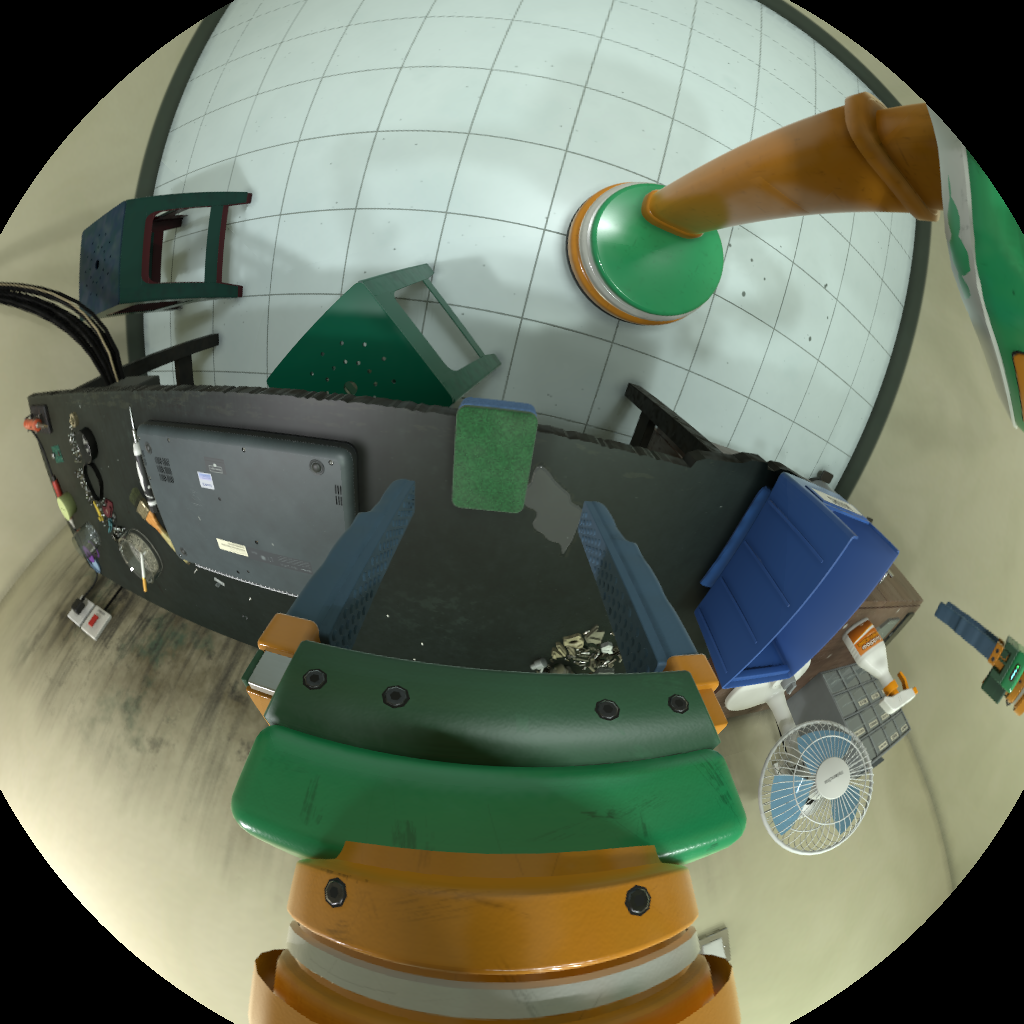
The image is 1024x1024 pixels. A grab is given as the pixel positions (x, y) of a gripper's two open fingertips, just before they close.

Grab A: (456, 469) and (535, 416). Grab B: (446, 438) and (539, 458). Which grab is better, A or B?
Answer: B

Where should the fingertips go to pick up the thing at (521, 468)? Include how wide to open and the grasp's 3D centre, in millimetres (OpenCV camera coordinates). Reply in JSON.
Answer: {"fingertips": [[446, 447], [541, 457]], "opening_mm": 86, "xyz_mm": [-16, -54, 310]}

